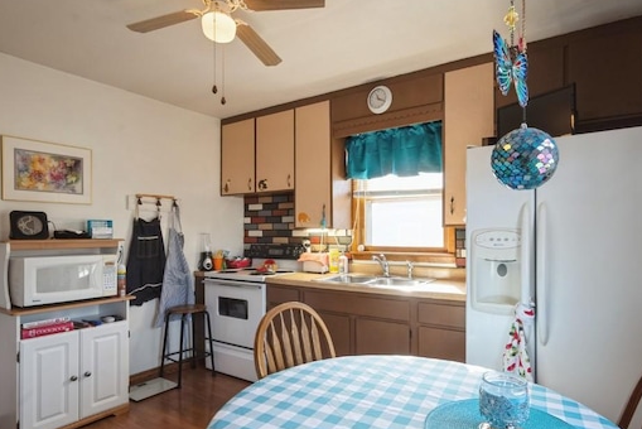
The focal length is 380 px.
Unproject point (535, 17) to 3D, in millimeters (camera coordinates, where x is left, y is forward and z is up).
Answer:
(-1148, 2002, 1052)

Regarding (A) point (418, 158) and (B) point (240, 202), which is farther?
(B) point (240, 202)

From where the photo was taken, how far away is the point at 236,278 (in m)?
3.24

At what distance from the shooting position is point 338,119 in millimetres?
3110

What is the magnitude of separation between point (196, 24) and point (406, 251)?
84.9 inches

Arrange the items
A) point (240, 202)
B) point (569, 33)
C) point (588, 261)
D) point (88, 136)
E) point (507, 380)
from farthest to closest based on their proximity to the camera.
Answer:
1. point (240, 202)
2. point (88, 136)
3. point (569, 33)
4. point (588, 261)
5. point (507, 380)

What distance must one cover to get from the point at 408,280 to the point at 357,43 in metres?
1.72

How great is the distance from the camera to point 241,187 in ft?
12.3

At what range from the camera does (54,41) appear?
2429mm

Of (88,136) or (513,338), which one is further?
(88,136)

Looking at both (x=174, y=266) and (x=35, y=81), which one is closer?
(x=35, y=81)

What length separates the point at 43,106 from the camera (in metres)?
2.79

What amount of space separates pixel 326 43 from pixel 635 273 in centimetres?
201

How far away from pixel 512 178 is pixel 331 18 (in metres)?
1.46

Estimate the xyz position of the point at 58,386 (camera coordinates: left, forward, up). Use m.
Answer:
(1.59, 2.40, -1.05)

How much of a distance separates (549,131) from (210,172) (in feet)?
9.79

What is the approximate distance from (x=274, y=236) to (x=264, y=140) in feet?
3.10

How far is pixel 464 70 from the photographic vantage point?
2.50m

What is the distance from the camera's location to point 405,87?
9.10 feet

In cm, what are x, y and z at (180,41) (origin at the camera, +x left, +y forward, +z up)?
(83, 238, 103)

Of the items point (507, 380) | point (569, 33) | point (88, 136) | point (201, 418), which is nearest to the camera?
point (507, 380)

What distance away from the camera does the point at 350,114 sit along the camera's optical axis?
3047 millimetres

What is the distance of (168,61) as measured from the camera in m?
2.66
